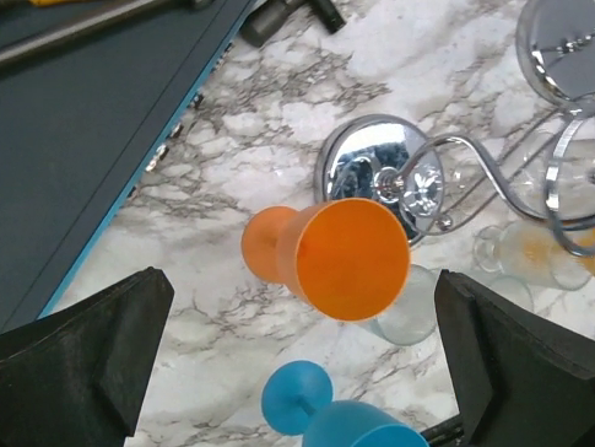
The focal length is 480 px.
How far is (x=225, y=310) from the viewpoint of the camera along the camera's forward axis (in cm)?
45.6

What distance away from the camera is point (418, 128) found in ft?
1.661

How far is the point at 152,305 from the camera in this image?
0.143 metres

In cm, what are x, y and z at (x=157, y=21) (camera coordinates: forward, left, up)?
(39.0, 11.2, 16.2)

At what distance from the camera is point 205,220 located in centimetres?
44.8

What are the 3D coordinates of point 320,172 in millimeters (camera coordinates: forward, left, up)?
(475, -23, 50)

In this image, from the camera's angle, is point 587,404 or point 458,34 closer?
point 587,404

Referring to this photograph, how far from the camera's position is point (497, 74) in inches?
22.10

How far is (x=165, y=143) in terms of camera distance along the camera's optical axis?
435 mm

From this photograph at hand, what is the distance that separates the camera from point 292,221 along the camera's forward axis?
345 millimetres

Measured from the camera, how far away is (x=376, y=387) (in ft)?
1.677

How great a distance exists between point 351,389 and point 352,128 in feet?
0.886

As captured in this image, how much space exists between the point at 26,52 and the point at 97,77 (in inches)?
1.96

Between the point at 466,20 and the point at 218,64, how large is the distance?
299 millimetres

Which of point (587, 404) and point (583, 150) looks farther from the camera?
point (583, 150)

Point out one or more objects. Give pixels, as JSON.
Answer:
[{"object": "orange glass", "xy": [349, 259]}]

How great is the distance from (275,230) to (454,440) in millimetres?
342

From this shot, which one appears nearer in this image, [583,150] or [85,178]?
[85,178]
